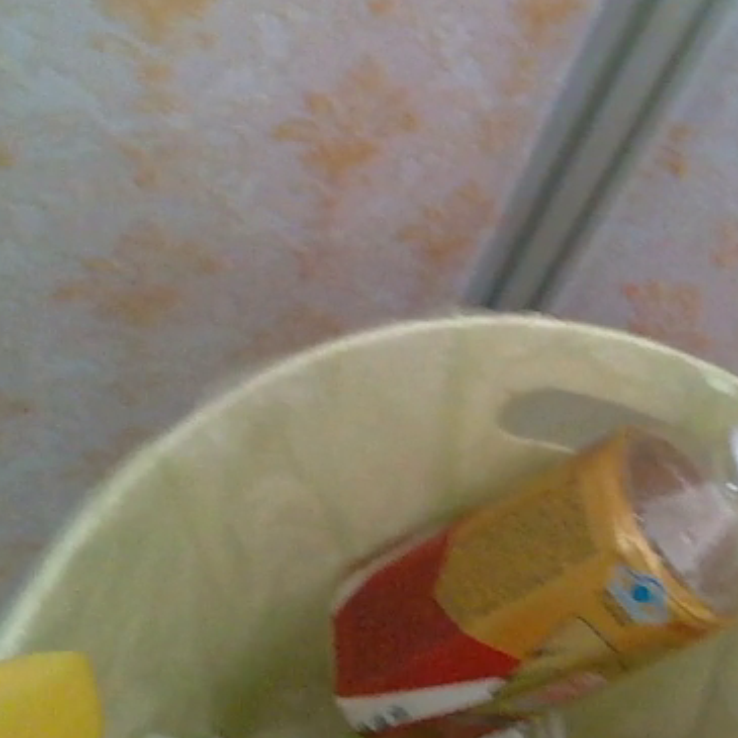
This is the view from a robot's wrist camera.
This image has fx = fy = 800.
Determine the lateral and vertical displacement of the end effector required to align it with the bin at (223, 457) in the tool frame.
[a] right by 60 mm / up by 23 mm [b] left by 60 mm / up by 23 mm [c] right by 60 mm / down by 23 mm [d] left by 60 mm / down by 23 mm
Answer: d
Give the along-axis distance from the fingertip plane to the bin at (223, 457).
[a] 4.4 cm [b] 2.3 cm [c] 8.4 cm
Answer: c
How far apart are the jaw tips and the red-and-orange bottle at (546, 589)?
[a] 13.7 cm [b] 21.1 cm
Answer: a
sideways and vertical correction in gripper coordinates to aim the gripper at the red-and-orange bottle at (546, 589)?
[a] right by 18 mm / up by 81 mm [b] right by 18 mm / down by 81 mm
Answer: b
